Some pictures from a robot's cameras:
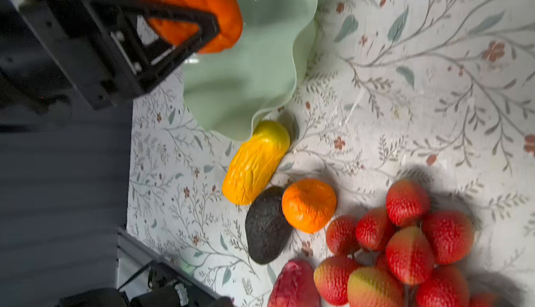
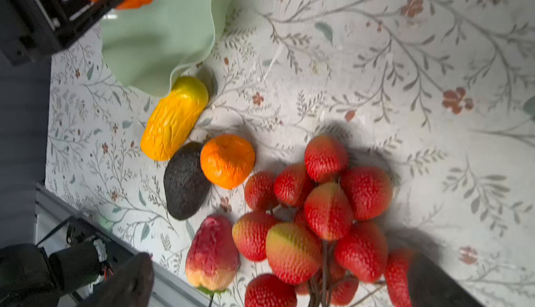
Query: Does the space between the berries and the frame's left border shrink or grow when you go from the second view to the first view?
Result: grow
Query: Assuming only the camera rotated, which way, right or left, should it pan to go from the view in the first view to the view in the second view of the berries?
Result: right
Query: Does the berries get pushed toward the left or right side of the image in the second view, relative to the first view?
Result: left
